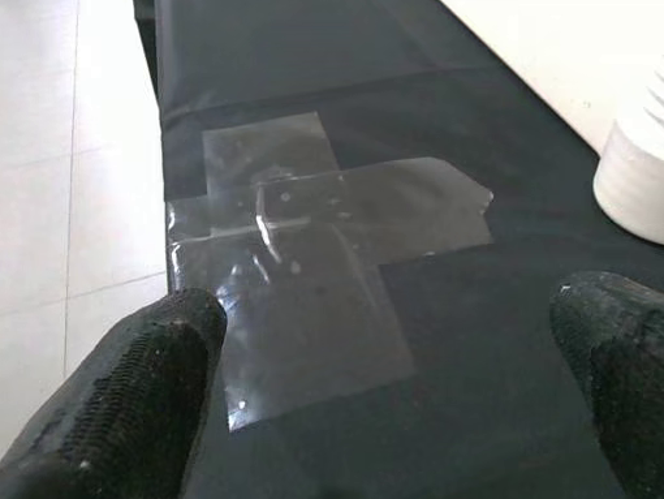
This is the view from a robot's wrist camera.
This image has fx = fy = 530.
**Question:** What's the depth of the black-covered table at <287, 38> in this frame?
(a) 1.107 metres
(b) 0.651 metres
(c) 0.382 metres
(d) 1.884 metres
**Answer:** (c)

**Question:** At what distance from the camera does point <280, 26> appear?
(a) 0.395 metres
(b) 0.931 metres
(c) 1.429 metres
(d) 0.607 metres
**Answer:** (a)

**Question:** Estimate the true distance between point <289, 339> and the black-covered table at <287, 38>.
(a) 2.577 metres
(b) 0.258 metres
(c) 0.556 metres
(d) 1.197 metres
**Answer:** (b)

**Question:** Determine the distance from point <341, 241> to point <231, 408>.
(a) 0.181 metres
(b) 0.090 metres
**Answer:** (b)

**Question:** Report the point-to-point distance between point <340, 275> and point <426, 470>.
(a) 0.088 metres
(b) 0.023 metres
(c) 0.056 metres
(d) 0.036 metres
**Answer:** (a)

**Question:** I'd like the distance from the camera to point <340, 275>.
(a) 0.104 metres
(b) 0.227 metres
(c) 0.495 metres
**Answer:** (b)

**Question:** What's the as-the-crow-flies distance from point <280, 26> to point <576, 285>?
(a) 0.228 metres
(b) 0.358 metres
**Answer:** (b)

**Question:** Range to point <576, 285>?
(a) 0.136 metres
(b) 0.093 metres
(c) 0.063 metres
**Answer:** (b)

